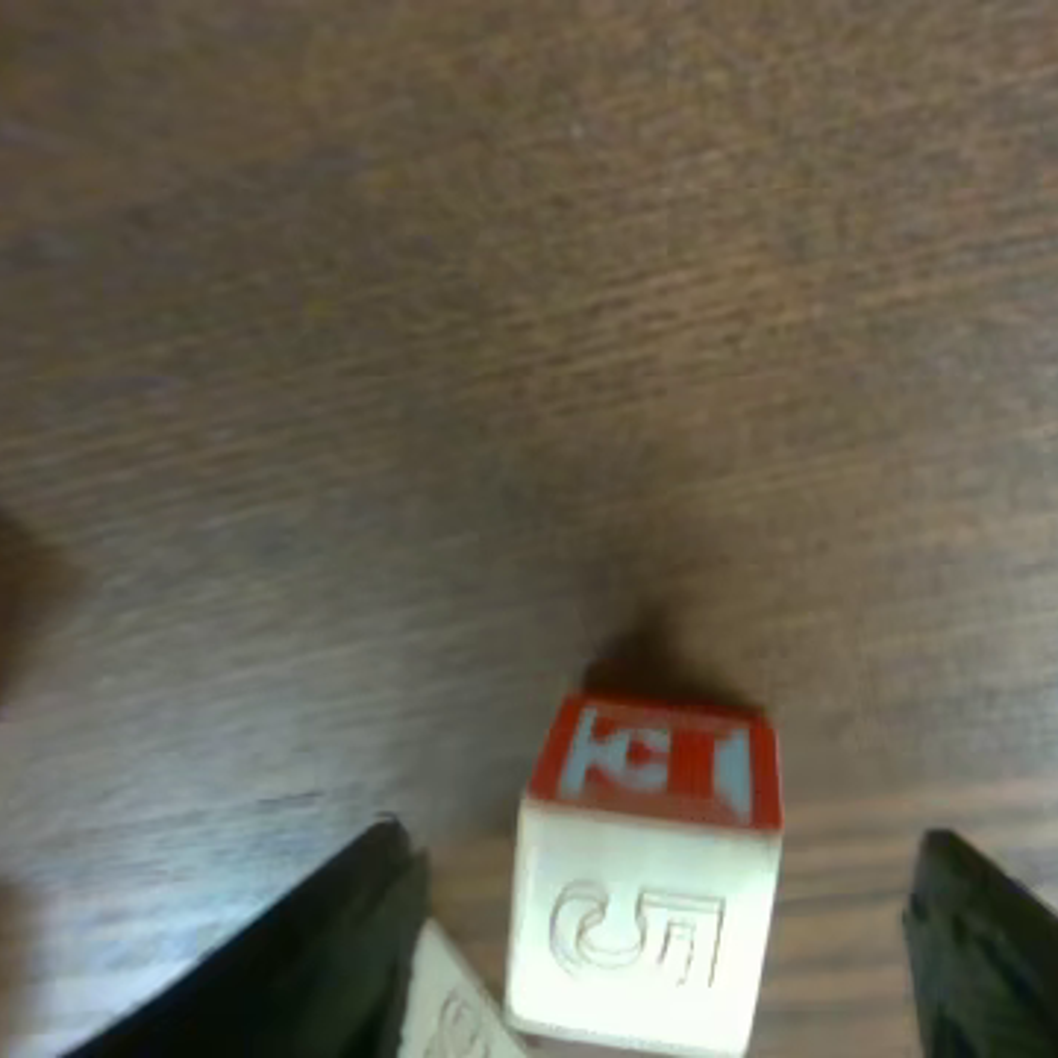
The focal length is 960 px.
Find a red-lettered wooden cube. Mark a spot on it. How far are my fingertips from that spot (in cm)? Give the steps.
Where the fingertips would meet: pixel (656, 876), depth ≈ 9.5 cm
Red-lettered wooden cube: pixel (650, 821), depth ≈ 10.6 cm
Ahead = object depth - fingertip depth = 10.6 - 9.5 = 1.1 cm
Right of the fingertips ≈ -0.1 cm
Down from the fingertips ≈ -0.2 cm
Distance = sqrt(ahead^2 + right^2 + down^2) = sqrt(1.1^2 + (-0.1)^2 + (-0.2)^2) = 1.1 cm
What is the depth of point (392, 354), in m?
0.127
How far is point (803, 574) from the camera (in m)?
0.128
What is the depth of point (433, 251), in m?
0.124
